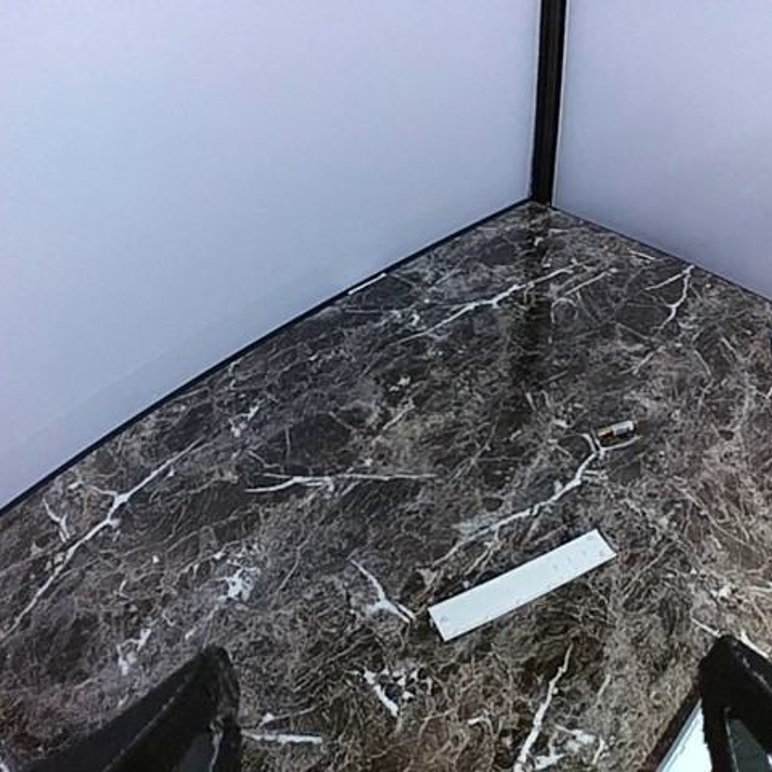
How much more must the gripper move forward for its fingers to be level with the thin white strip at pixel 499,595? About 230 millimetres
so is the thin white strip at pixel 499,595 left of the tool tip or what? No
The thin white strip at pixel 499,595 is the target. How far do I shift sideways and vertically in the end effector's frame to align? 25 millimetres to the right, 211 millimetres down
